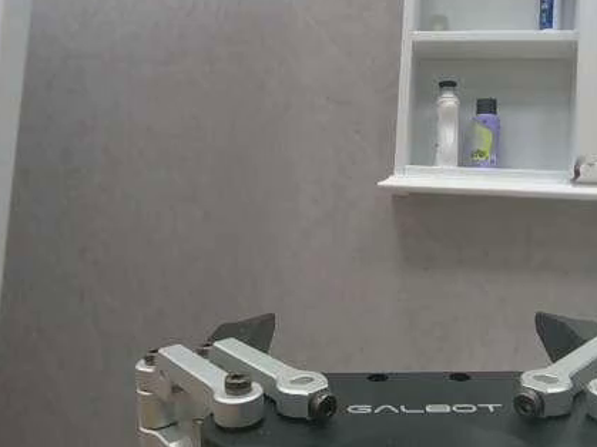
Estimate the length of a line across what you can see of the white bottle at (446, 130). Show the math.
Physical size ≈ 14.3 cm
Opposite edges: (446, 167), (448, 80)
Size in the image = √((448 − 446)² + (167 − 80)²) = 87 px
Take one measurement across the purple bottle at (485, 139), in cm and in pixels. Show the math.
Physical size ≈ 11.2 cm
Opposite edges: (483, 167), (488, 99)
Size in the image = √((488 − 483)² + (167 − 99)²) = 68 px
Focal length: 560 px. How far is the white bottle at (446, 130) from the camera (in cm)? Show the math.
Depth = focal length × physical size ÷ size in the image = 560 × 14.3 ÷ 87 = 92.0 cm
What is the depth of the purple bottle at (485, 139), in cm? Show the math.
Depth = focal length × physical size ÷ size in the image = 560 × 11.2 ÷ 68 = 92.2 cm
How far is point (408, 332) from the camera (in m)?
0.969
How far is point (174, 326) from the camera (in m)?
1.058
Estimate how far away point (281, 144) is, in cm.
104.0
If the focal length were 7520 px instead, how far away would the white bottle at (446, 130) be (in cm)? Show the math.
Depth = focal length × physical size ÷ size in the image = 7520 × 14.3 ÷ 87 = 1236.0 cm
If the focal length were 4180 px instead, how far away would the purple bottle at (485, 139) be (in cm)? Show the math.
Depth = focal length × physical size ÷ size in the image = 4180 × 11.2 ÷ 68 = 688.5 cm
